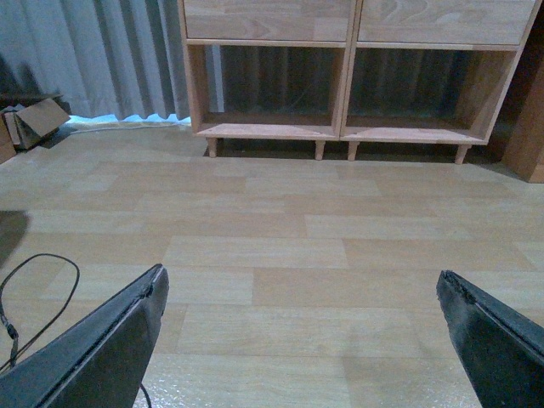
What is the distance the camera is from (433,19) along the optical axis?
1.13 metres

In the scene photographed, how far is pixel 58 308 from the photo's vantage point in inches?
28.99

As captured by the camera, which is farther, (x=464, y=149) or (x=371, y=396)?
(x=464, y=149)

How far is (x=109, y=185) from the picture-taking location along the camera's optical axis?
121.4cm

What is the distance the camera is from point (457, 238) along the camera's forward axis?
0.98 metres

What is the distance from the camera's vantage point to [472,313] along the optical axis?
0.09 metres

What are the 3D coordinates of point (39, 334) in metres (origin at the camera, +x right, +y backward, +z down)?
(-0.477, -0.690, 0.258)

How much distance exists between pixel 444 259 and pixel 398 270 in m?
0.15

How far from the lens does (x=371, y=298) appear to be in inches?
30.92

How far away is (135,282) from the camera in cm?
8.8

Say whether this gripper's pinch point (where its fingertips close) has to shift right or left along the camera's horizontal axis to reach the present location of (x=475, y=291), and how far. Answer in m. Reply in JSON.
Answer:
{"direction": "right", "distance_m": 0.044}

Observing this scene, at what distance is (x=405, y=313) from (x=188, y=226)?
0.63 meters

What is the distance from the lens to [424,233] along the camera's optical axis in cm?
99.9

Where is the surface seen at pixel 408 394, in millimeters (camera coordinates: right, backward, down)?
(241, -594, 329)

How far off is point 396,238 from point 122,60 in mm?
1588

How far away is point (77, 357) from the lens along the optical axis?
0.06 meters

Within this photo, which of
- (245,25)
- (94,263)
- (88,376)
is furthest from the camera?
(245,25)

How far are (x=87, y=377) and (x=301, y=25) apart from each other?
4.173 feet

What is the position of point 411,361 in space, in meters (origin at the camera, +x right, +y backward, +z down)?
(0.269, -0.648, 0.294)

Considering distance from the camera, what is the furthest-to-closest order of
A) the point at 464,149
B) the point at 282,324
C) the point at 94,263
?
the point at 464,149 > the point at 94,263 > the point at 282,324

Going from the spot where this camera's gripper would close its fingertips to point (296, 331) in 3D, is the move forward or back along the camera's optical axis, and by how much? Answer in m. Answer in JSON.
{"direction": "forward", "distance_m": 0.604}

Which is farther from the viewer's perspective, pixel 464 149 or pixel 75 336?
pixel 464 149

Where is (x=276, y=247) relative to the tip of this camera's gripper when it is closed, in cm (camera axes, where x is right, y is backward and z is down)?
(0.5, -83.1, 8.5)

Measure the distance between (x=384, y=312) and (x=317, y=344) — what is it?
0.18 metres

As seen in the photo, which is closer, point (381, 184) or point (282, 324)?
point (282, 324)

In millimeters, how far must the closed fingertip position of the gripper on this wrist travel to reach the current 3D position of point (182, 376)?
611

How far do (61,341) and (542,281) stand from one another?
1054 millimetres
